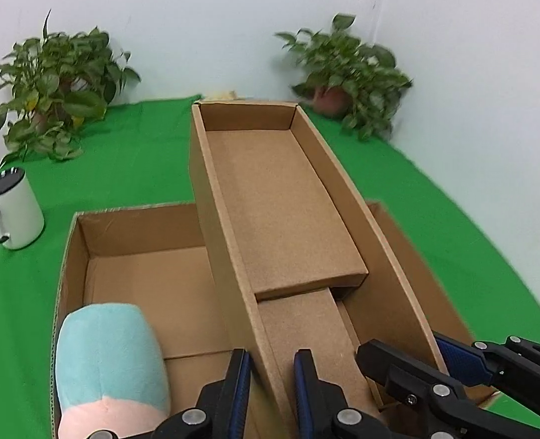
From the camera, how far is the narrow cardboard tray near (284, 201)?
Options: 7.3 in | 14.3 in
7.3 in

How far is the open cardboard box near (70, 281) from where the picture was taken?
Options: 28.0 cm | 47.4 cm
28.0 cm

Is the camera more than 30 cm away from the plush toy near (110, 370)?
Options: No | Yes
No

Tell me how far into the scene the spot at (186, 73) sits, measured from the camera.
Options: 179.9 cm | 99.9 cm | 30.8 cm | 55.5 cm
99.9 cm

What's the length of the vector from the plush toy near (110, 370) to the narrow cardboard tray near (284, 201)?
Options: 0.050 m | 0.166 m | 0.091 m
0.166 m

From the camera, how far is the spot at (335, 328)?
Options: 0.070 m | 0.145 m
0.145 m

